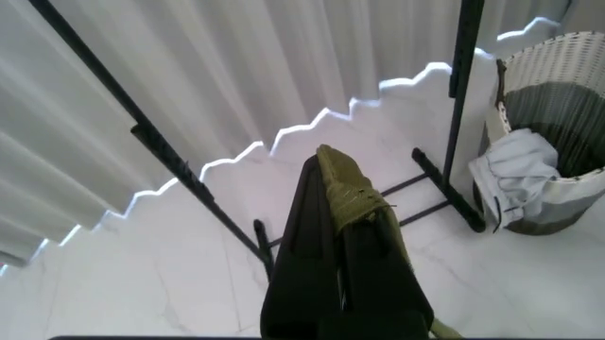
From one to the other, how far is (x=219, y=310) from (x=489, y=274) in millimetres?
914

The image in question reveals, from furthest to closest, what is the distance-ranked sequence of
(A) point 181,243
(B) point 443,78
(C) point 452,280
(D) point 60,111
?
(B) point 443,78, (A) point 181,243, (D) point 60,111, (C) point 452,280

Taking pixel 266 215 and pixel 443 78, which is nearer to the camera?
pixel 266 215

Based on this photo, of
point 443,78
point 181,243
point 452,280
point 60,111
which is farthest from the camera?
point 443,78

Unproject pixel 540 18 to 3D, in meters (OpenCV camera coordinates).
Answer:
(1.202, -0.776, 1.530)

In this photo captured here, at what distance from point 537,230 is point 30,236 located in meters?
2.08

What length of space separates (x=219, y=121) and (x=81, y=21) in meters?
0.58

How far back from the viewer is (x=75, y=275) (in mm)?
1349

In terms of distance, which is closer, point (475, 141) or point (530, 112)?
point (530, 112)

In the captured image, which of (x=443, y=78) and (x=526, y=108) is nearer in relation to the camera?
(x=526, y=108)

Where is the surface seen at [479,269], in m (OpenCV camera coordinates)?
(0.563, 0.311, 0.962)

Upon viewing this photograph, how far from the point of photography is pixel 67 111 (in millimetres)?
1112

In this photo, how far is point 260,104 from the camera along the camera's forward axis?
136.0 centimetres

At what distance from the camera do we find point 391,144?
1.34 m

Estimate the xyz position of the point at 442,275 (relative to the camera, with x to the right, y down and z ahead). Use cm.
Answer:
(45.3, 33.4, 97.8)

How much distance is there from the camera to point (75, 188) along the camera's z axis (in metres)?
1.33

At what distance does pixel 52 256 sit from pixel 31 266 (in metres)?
0.10

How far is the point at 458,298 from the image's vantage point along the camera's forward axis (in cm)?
92.8

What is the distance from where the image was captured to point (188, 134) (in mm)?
1360

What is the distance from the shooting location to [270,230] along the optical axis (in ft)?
4.06

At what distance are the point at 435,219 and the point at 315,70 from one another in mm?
790

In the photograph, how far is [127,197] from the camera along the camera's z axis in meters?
1.49

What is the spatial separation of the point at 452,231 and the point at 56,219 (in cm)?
170.1
